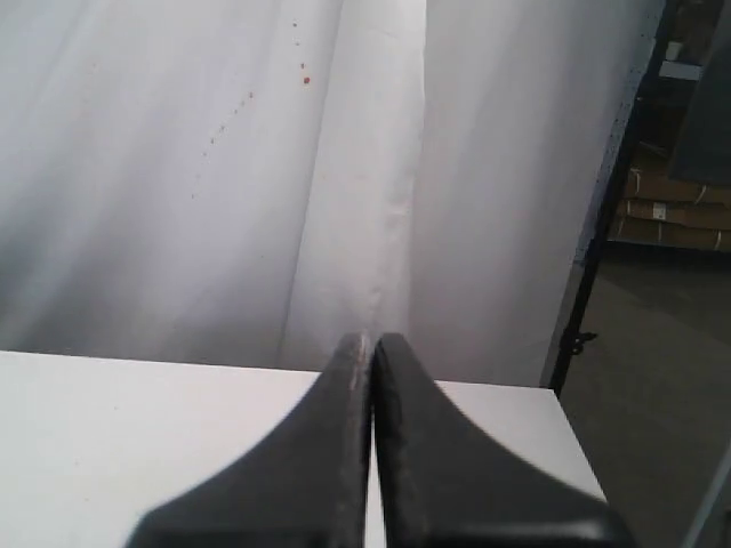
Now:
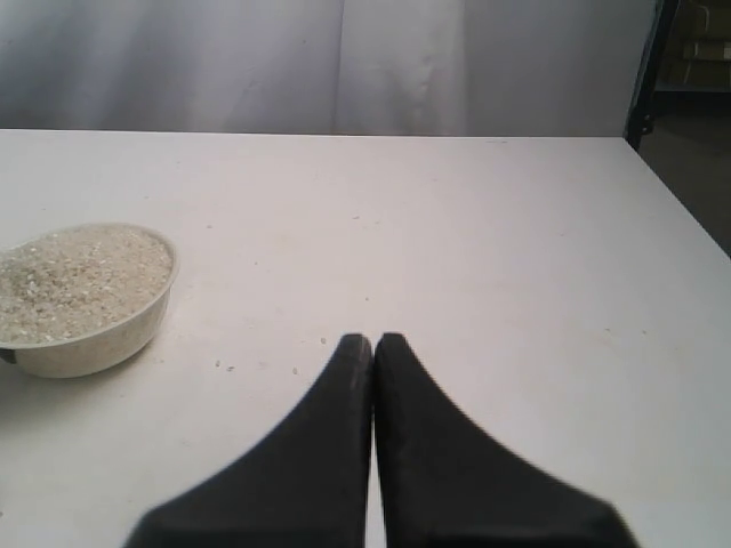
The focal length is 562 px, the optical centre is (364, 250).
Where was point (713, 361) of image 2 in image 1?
out of view
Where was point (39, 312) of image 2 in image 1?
out of view
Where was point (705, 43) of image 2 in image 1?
[636, 203]
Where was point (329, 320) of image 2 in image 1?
out of view
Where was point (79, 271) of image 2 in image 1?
out of view
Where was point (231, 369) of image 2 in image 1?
out of view
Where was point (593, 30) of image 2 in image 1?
[527, 271]
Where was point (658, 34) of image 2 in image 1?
[585, 278]
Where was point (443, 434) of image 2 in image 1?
on the gripper
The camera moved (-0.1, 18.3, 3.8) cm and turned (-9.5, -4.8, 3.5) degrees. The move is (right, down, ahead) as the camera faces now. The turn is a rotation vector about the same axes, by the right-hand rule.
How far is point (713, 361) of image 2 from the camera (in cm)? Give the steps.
In image 1: out of view, so can't triangulate
Depth by eye: about 38.1 cm
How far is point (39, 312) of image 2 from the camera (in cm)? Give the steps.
In image 1: out of view, so can't triangulate
Depth by eye: about 32.2 cm
